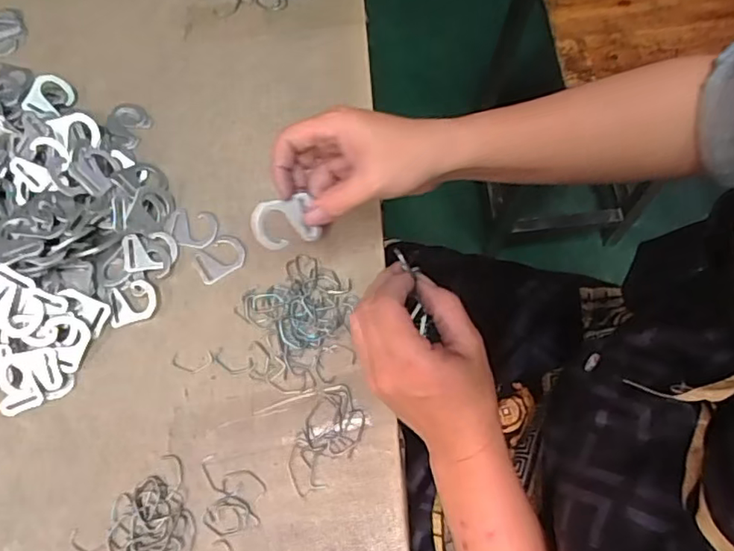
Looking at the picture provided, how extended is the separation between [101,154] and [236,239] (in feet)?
0.46

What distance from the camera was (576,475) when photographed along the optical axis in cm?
31.1

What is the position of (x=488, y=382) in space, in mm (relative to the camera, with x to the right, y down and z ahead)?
(74, 65, 348)

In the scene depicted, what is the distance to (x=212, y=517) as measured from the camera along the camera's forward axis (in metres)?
0.43

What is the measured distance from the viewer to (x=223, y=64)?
22.74 inches

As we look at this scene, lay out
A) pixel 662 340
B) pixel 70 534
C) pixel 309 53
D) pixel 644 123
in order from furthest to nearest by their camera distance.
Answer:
pixel 309 53
pixel 70 534
pixel 644 123
pixel 662 340

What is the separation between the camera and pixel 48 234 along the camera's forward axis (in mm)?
467

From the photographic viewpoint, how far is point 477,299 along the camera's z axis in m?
0.67

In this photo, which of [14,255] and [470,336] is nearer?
[470,336]

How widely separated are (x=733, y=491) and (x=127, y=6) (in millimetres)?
664

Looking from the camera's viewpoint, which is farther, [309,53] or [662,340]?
[309,53]

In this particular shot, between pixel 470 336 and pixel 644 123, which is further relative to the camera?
pixel 644 123

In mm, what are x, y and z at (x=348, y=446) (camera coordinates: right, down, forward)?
(-14, 132, 443)

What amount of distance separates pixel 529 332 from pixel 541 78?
1.11 m

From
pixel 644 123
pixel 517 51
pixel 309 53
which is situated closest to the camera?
pixel 644 123

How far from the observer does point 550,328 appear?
58.8 centimetres

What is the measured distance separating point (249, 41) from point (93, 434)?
39.9cm

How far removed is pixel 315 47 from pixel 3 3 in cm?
33.8

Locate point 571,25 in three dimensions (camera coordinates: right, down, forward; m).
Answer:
(0.286, -0.348, 0.799)

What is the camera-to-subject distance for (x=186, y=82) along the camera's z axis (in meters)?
0.57

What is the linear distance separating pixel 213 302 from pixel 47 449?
171mm

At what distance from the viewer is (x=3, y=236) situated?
0.46 metres

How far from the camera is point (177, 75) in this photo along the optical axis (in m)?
0.58
